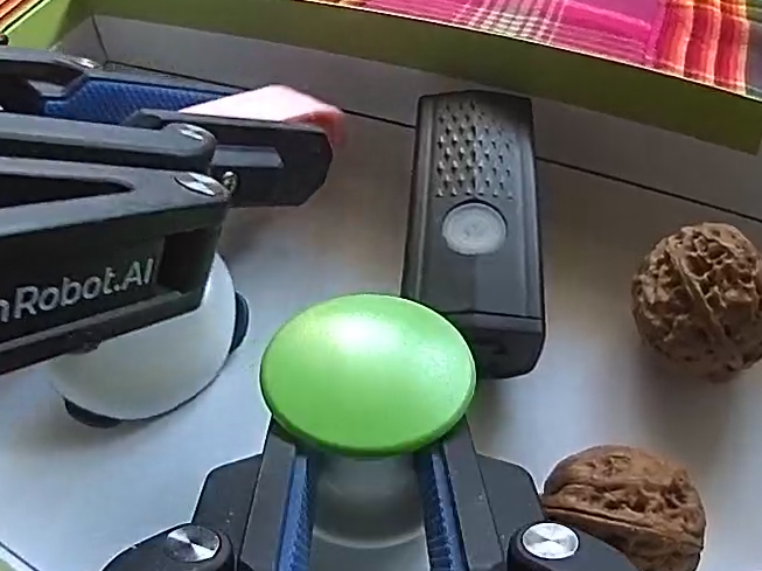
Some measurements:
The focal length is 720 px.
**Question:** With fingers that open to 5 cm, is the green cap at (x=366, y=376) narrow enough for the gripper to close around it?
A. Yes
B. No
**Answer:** A

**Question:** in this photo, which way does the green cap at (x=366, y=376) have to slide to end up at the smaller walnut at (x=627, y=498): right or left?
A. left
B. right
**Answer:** B

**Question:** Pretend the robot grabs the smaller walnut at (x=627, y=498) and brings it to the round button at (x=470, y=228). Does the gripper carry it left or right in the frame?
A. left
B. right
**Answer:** A

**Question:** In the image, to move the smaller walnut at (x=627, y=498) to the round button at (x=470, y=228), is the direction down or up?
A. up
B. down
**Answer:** A

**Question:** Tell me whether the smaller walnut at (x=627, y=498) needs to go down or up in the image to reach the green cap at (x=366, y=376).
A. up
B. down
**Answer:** A

